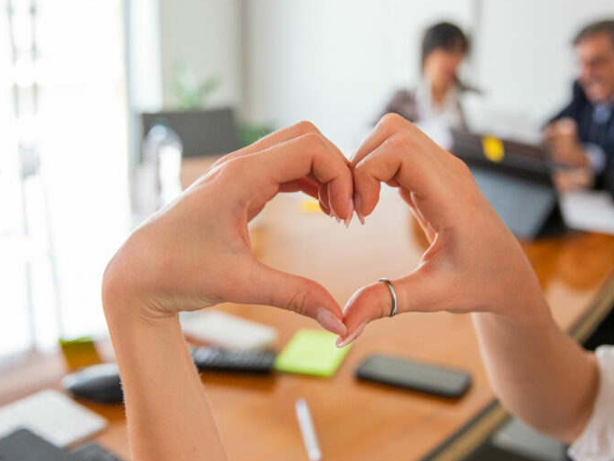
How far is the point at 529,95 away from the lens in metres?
4.46

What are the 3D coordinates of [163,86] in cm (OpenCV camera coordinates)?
(-106, -106, 503)

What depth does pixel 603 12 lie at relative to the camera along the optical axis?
13.5ft

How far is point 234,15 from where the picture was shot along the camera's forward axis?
552cm

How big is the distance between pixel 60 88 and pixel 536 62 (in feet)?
10.5

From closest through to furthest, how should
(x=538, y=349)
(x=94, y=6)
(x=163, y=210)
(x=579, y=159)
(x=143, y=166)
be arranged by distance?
(x=163, y=210) → (x=538, y=349) → (x=143, y=166) → (x=579, y=159) → (x=94, y=6)

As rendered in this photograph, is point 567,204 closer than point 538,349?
No

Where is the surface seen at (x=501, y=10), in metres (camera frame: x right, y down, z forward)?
(1.24, -1.40, 4.46)

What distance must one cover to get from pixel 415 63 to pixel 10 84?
2751 millimetres

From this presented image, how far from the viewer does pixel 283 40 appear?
17.9 ft

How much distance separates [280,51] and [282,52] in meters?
0.02

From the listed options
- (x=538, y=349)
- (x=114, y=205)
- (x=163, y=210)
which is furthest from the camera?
(x=114, y=205)

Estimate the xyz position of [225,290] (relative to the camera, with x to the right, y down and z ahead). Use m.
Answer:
(-0.07, 0.05, 0.55)

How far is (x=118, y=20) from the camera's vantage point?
4851 millimetres

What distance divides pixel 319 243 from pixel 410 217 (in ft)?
1.22

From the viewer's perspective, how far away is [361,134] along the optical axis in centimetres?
500

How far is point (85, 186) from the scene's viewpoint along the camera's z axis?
2.24 meters

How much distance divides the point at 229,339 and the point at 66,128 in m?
4.27

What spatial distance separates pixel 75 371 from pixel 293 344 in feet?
1.08

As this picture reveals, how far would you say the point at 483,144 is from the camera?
1919mm

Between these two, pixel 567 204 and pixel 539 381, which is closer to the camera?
pixel 539 381

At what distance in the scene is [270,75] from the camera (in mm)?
5612

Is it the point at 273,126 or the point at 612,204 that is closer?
the point at 612,204
